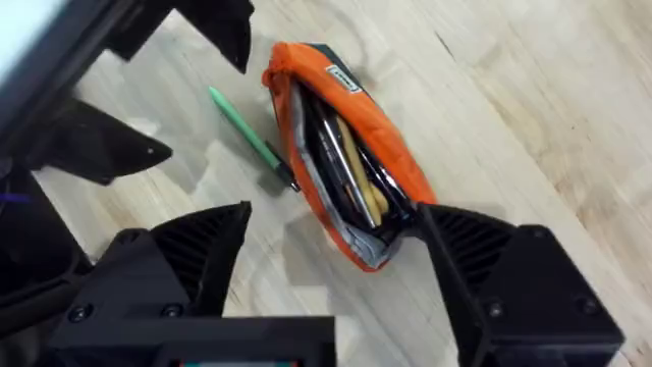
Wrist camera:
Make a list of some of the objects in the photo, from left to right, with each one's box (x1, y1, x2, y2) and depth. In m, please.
- green pen: [209, 87, 301, 192], 0.395 m
- orange pencil case: [263, 43, 436, 271], 0.357 m
- silver pen: [313, 99, 376, 228], 0.356 m

